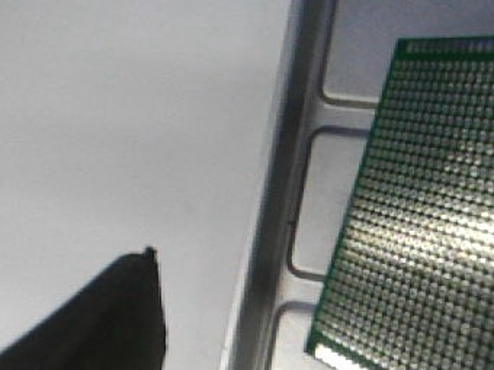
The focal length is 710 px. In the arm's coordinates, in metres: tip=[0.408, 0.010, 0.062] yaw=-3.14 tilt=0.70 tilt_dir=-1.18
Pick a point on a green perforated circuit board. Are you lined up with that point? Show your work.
Green perforated circuit board: at (432, 311)
Where the gripper would land if lowered straight down: (395, 297)
Gap right in the picture ≈ 0.008 m
Gap up in the picture ≈ -0.003 m
Picture right, in the arm's axes = (cos(yaw), sin(yaw)) = (cos(-3.14), sin(-3.14)) = (-1.000, -0.002)
Picture up, in the arm's axes = (-sin(yaw), cos(yaw)) = (0.002, -1.000)
Move = gap right × picture right + gap up × picture up = 0.008 × (-1.000, -0.002) + (-0.003) × (0.002, -1.000) = (-0.008, 0.003) m
Goal = tip + move = (0.408, 0.010) + (-0.008, 0.003) = (0.400, 0.013) m
Length of the move = √((-0.008)² + 0.003²) = 0.009 m
Lined up (within 0.02 m)? 0.009 < 0.02, so yes
